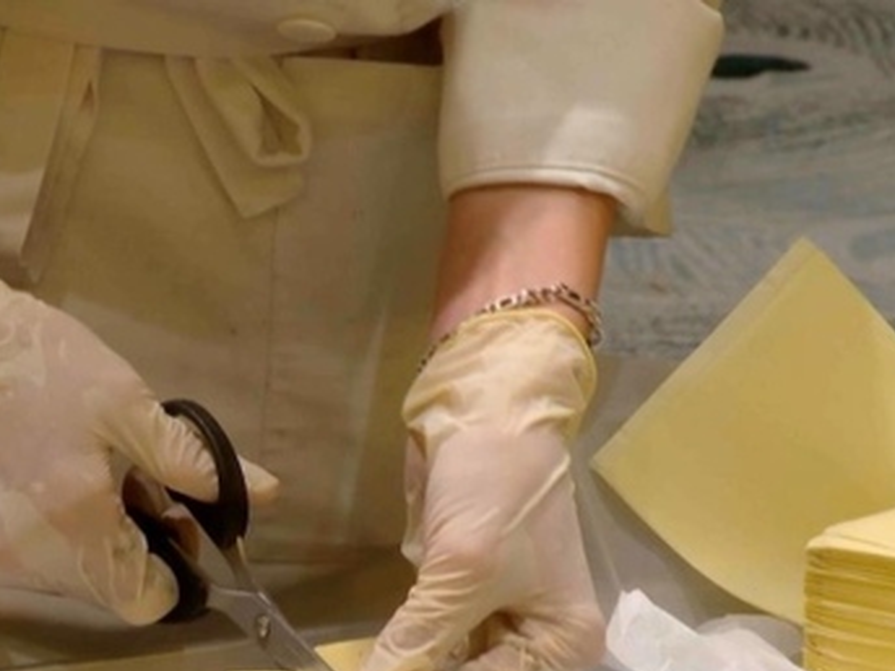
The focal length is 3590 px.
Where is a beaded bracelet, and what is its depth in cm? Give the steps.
Pixel: (532, 302)
Edge pixels: (420, 360), (597, 302)
Apparent span = √((597 − 420)² + (360 − 302)²) = 186 px
Actual span ≈ 7.5 cm
Distance = focal length × actual span ÷ apparent span = 3590 × 7.5 ÷ 186 = 144.8 cm
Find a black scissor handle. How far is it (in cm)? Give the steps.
Pixel: (206, 513)
Edge pixels: (183, 620), (209, 412)
Apparent span = √((209 − 183)² + (620 − 412)²) = 210 px
Actual span ≈ 8.1 cm
Distance = focal length × actual span ÷ apparent span = 3590 × 8.1 ÷ 210 = 138.5 cm
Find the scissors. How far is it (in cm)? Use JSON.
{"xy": [245, 586], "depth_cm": 137.2}
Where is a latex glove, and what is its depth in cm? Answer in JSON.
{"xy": [3, 420], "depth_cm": 138.1}
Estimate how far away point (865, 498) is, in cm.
154.4
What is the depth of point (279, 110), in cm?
149.0
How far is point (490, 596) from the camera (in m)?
1.388
